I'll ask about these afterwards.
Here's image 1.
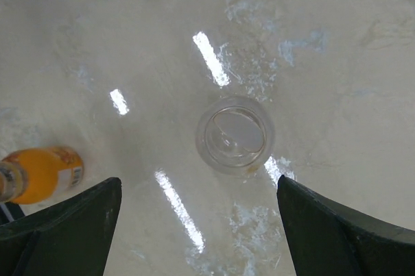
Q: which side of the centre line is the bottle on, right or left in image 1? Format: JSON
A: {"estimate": "left"}
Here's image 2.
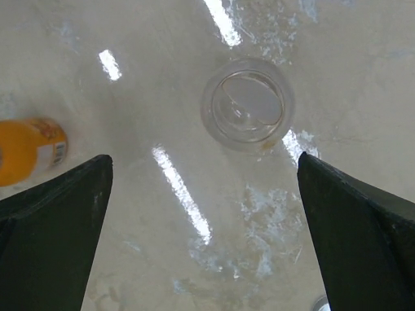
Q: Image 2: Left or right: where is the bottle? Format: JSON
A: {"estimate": "left"}
